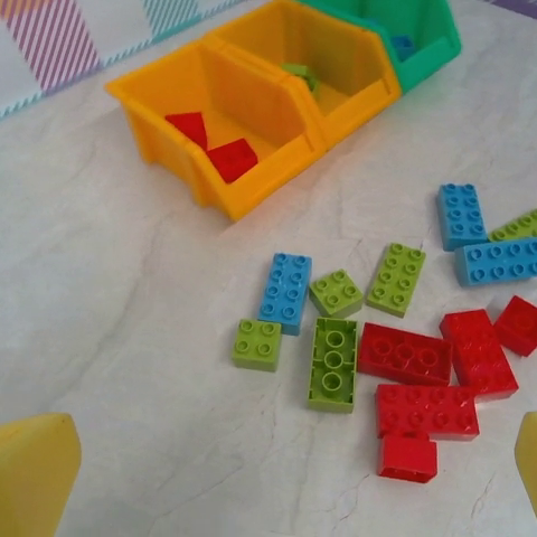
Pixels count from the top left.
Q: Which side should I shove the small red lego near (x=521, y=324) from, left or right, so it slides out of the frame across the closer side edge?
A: Left.
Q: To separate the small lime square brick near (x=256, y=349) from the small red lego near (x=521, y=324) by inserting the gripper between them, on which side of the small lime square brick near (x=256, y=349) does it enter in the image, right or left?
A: Right.
